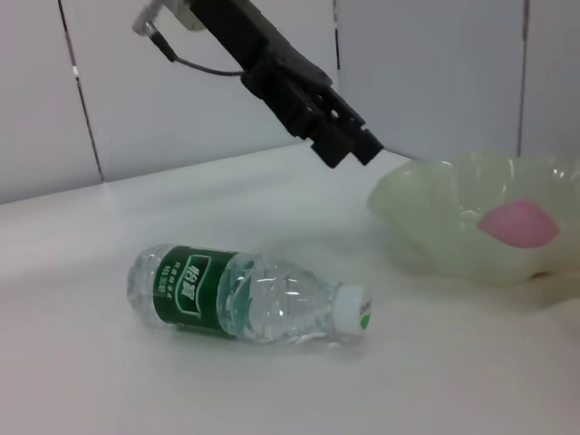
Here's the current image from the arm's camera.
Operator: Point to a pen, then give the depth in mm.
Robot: not in view
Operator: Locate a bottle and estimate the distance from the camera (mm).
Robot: (245, 295), 368 millimeters
